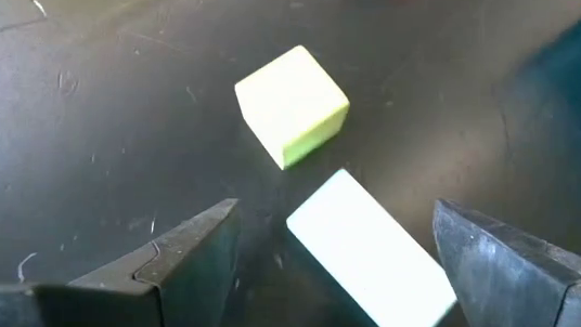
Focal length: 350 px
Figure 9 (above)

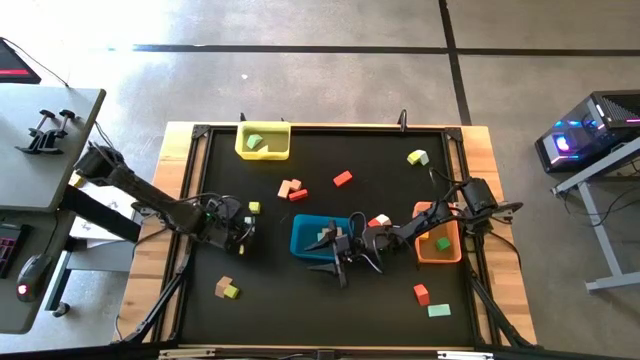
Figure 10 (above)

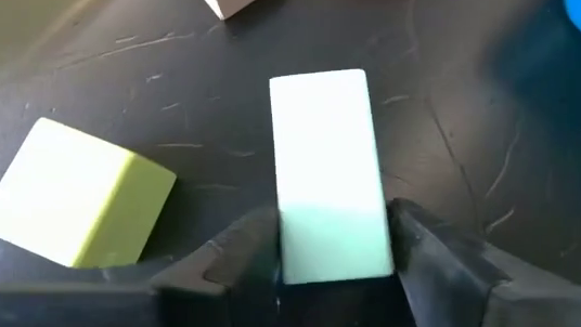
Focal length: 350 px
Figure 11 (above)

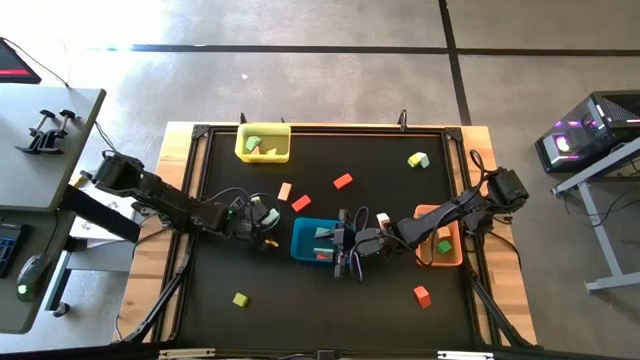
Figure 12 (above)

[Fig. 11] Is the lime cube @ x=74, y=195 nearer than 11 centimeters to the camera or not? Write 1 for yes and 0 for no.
1
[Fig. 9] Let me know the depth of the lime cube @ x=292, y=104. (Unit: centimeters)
12 centimeters
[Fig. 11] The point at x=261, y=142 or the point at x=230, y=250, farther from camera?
The point at x=261, y=142
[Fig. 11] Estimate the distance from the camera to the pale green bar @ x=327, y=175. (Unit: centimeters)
9 centimeters
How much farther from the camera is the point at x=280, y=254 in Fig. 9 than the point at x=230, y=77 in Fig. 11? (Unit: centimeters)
2 centimeters
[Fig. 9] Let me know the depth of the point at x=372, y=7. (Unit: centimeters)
17 centimeters
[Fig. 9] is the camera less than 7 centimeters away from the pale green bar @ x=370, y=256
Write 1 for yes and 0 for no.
0
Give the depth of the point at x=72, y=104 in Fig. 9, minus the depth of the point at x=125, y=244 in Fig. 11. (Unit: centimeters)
6 centimeters
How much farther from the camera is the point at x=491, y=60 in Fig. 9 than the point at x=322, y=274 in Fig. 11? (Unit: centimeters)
7 centimeters
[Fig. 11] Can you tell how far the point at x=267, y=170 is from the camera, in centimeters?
11 centimeters
